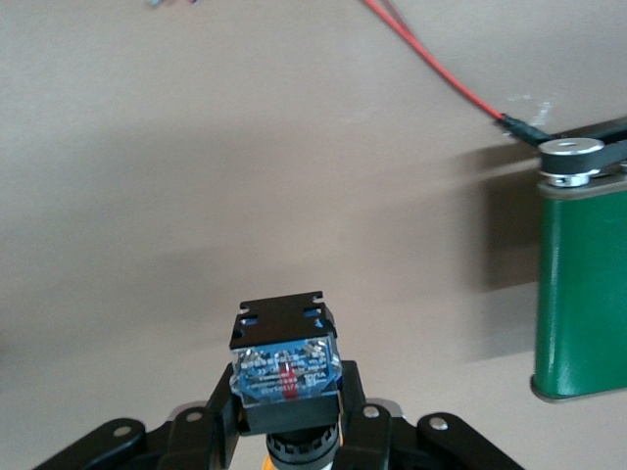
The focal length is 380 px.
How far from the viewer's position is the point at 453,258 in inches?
11.43

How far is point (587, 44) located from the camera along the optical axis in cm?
23.4

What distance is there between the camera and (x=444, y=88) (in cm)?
23.9

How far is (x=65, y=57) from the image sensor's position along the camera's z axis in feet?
0.716

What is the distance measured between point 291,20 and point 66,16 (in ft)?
0.412

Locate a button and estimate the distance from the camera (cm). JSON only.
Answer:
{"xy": [284, 363], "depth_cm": 12.2}

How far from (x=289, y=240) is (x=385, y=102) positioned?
0.114 meters

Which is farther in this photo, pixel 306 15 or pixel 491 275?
pixel 491 275

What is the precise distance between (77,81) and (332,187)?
0.552 feet

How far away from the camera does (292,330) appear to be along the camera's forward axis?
12.4 centimetres

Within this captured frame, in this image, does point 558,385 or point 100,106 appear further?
point 558,385

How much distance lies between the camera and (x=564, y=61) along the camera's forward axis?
23.7 cm

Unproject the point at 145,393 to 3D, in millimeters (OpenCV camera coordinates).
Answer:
(-148, 133, 326)

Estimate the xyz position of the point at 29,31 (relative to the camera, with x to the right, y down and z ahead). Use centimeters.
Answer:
(-16.1, -11.7, 21.2)

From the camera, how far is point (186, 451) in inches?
3.61

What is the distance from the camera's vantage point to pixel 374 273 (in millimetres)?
292

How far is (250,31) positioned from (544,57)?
18.2cm

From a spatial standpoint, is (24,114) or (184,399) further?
(184,399)
